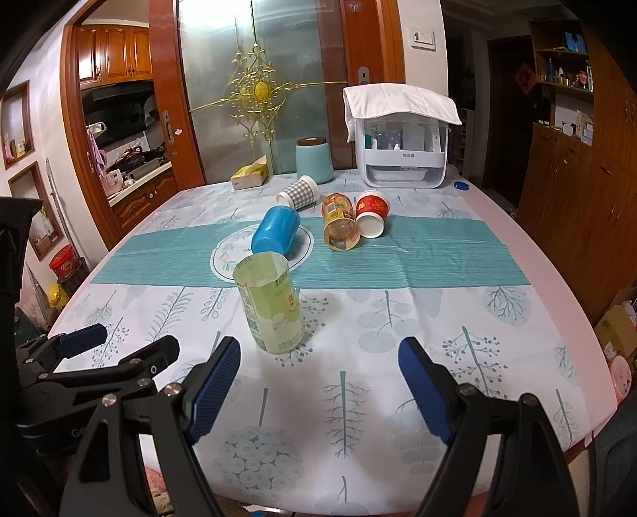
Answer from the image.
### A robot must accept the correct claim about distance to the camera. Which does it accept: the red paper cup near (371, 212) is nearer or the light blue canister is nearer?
The red paper cup is nearer

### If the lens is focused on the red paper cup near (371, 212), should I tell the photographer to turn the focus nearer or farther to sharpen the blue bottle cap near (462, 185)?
Farther

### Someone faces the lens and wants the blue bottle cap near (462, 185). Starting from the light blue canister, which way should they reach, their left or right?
Left

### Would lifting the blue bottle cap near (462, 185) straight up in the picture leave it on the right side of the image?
Yes

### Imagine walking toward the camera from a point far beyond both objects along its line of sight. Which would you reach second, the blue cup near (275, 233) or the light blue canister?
The blue cup

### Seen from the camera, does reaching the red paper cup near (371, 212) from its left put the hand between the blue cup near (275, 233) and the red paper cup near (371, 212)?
Yes

